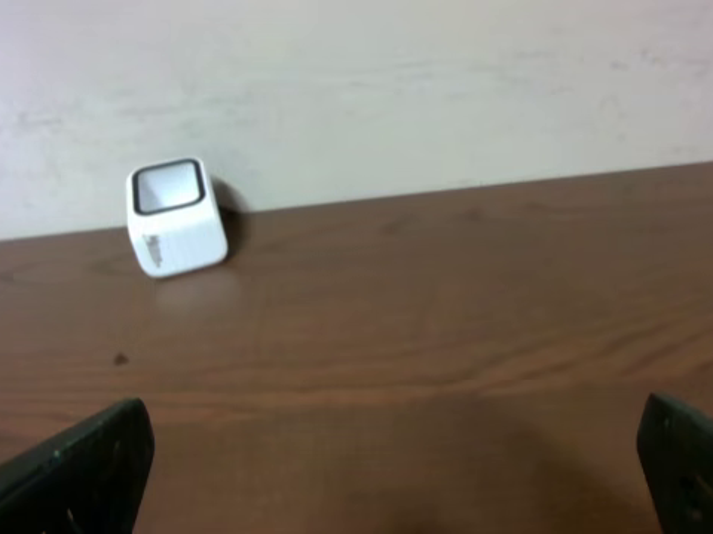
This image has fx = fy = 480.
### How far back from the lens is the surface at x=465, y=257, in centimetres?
46.3 cm.

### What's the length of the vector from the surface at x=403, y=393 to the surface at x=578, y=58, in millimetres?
approx 428 mm

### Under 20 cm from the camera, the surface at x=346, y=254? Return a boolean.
false

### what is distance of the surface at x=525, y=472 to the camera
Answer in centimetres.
The depth is 26.2 cm.

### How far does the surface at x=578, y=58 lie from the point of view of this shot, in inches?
20.3 in, roughly.

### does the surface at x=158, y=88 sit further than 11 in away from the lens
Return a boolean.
true

